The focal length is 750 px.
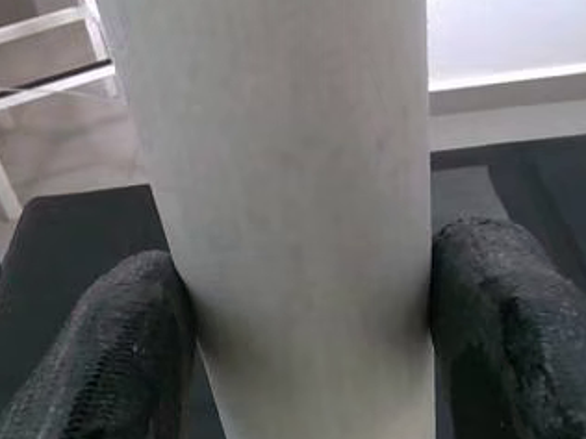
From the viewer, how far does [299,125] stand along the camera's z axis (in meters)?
0.071

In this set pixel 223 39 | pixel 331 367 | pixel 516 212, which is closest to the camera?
pixel 223 39

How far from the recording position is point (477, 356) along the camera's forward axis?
0.260 ft

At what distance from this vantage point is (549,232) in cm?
36.8

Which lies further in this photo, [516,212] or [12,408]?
[516,212]

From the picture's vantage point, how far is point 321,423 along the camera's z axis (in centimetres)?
9.6

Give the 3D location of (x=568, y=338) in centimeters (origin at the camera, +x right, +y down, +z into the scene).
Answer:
(2.4, 1.0, 6.7)

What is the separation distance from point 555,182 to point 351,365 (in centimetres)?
32.9

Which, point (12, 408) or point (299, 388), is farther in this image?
point (299, 388)

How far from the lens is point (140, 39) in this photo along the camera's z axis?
0.069 meters

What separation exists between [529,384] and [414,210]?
23 millimetres

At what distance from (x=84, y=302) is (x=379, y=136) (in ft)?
0.119

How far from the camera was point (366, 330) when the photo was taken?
8.9cm

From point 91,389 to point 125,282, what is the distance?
0.017 meters

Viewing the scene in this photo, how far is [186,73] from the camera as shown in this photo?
6.9 centimetres

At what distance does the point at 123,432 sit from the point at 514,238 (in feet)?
0.159

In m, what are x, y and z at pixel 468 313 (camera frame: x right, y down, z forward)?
(0.019, 0.010, 0.082)

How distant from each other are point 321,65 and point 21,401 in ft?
0.134

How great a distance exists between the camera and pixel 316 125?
0.071 metres

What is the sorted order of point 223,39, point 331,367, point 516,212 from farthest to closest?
point 516,212 > point 331,367 > point 223,39

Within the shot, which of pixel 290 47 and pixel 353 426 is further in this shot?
pixel 353 426

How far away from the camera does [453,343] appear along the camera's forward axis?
86 millimetres

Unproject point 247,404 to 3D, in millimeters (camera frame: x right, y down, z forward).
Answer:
(-6, 24, 98)
